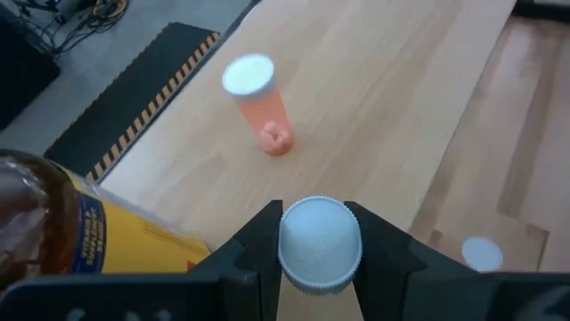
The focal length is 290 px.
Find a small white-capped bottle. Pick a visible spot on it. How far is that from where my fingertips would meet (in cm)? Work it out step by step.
Where the fingertips would meet: at (314, 213), depth ≈ 11.0 cm
Small white-capped bottle: at (321, 245), depth ≈ 8.4 cm
Ahead = object depth − fingertip depth = 8.4 − 11.0 = -2.6 cm
Right of the fingertips ≈ 0.0 cm
Down from the fingertips ≈ 0.5 cm
Straight-line distance = √(ahead² + right² + down²) = √((-2.6)² + 0.0² + 0.5²) = 2.6 cm
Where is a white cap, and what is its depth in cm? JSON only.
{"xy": [248, 75], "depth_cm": 13.5}
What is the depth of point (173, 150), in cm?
20.6
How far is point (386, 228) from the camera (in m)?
0.08
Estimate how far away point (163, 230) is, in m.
0.13
